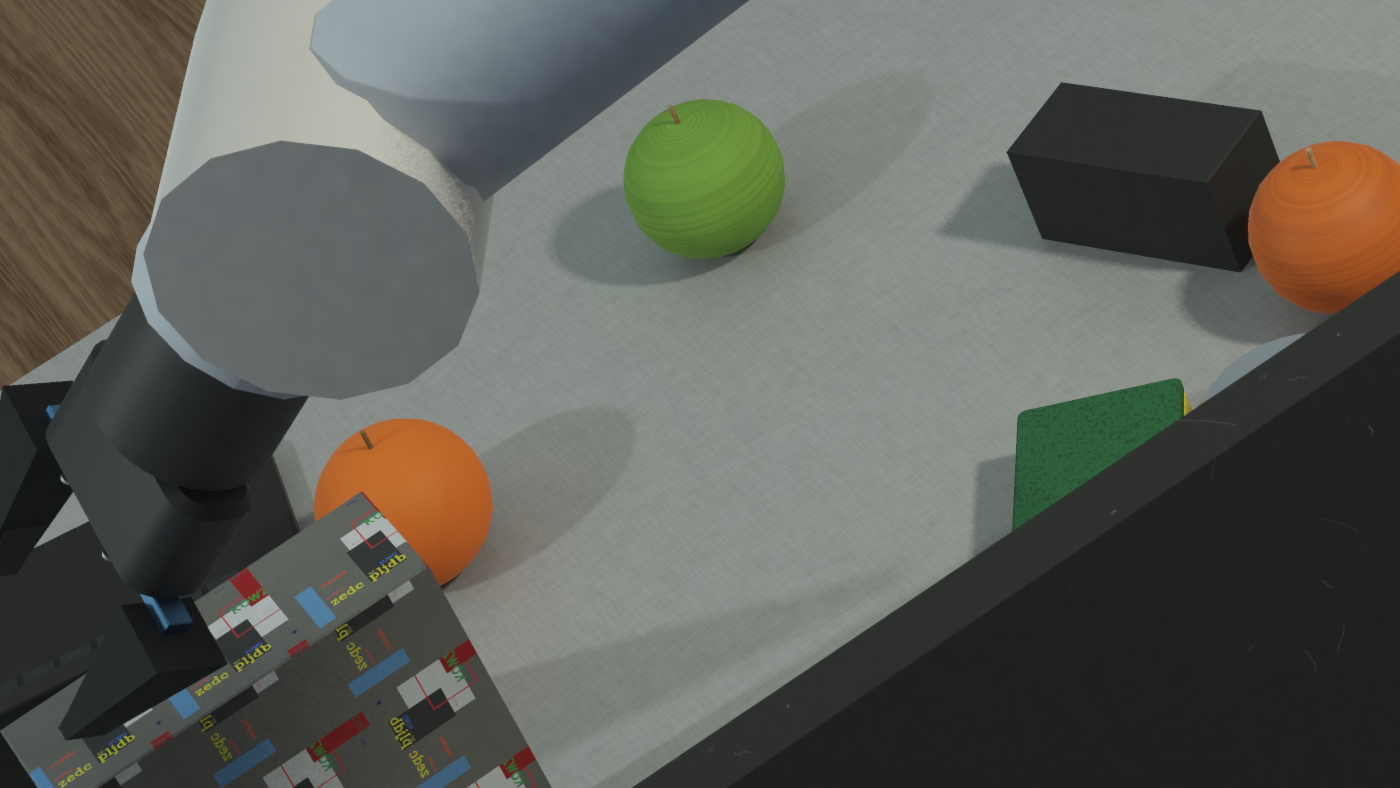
Q1. What is the depth value of the box at x=1144, y=174?
A) 3.77 m
B) 2.00 m
C) 7.10 m
A1. B)

Q2. What is the depth value of the point at x=96, y=565?
A) 1.41 m
B) 2.14 m
C) 0.94 m
A2. B)

Q3. What is the depth value of the point at x=484, y=781?
A) 1.80 m
B) 0.85 m
C) 3.82 m
A3. A)

Q4. What is the depth value of the point at x=637, y=82?
A) 4.04 m
B) 1.38 m
C) 2.36 m
A4. B)

Q5. What is the depth value of the point at x=671, y=62?
A) 1.21 m
B) 2.30 m
A5. B)

Q6. What is the depth value of the point at x=71, y=620?
A) 2.11 m
B) 0.53 m
C) 1.06 m
D) 4.21 m
A6. A)

Q7. Tell me the distance between the camera and the point at x=779, y=193.
A) 1.24 m
B) 2.14 m
A7. B)

Q8. What distance is the point at x=19, y=38 from the camera at?
A) 8.37 m
B) 5.65 m
C) 3.82 m
D) 12.40 m
A8. C)

